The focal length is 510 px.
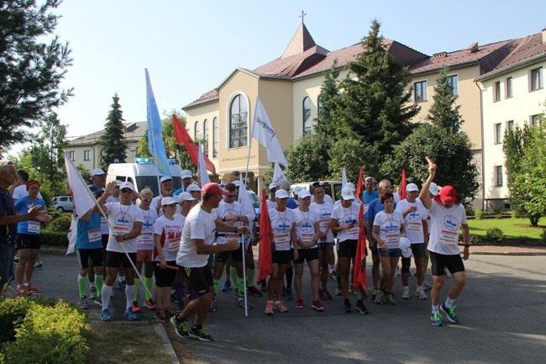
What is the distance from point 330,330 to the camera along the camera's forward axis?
714 cm

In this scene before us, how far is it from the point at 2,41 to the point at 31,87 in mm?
1240

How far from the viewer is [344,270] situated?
8414 millimetres

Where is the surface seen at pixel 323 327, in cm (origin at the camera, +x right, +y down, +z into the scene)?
(73, 209, 732)

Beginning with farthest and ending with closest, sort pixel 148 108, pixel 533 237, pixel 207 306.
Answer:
pixel 533 237 → pixel 148 108 → pixel 207 306

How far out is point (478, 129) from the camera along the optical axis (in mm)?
42656

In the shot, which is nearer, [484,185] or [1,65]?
[1,65]

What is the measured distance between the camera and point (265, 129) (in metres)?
11.1

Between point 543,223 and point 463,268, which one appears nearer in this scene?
point 463,268

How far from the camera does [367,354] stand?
20.0ft

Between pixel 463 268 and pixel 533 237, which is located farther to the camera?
pixel 533 237

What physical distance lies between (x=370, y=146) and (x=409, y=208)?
21.2m

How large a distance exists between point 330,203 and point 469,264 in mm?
6375

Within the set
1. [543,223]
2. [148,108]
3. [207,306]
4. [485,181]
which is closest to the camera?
[207,306]

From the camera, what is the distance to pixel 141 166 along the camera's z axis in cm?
1734

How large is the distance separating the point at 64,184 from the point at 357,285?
41.7 m

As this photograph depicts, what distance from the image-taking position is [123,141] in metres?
64.1

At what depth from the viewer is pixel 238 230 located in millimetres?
7039

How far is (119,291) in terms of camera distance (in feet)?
31.9

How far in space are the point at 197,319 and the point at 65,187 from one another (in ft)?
140

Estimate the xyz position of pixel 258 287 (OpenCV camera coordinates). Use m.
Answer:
(-0.30, 2.15, 10.41)

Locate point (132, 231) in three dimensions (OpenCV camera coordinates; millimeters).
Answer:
(-2089, 736, 7562)

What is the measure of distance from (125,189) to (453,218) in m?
4.96
